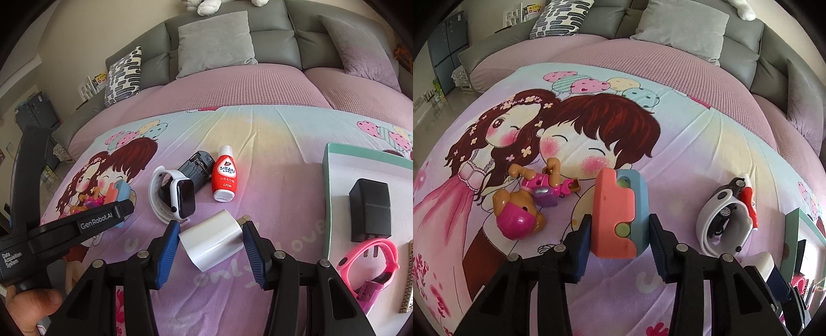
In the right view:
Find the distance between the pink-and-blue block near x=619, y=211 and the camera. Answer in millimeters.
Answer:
Along the camera's viewing axis, the pink-and-blue block near x=619, y=211 is 109 mm out.
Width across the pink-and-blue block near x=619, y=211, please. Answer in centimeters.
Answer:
The span of the pink-and-blue block near x=619, y=211 from edge to edge is 4.1 cm.
